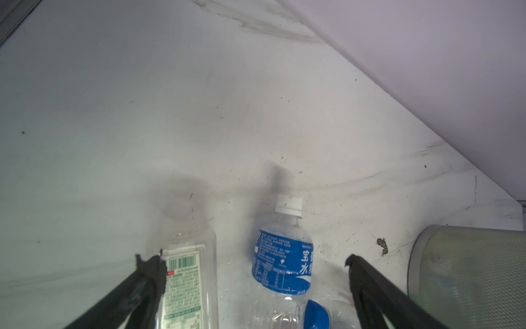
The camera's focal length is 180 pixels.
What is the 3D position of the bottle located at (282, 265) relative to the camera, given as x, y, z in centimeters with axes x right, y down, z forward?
(2.3, 9.4, 17.9)
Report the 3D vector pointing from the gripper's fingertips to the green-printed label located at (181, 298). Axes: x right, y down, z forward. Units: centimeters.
(-6.0, 5.0, 4.9)
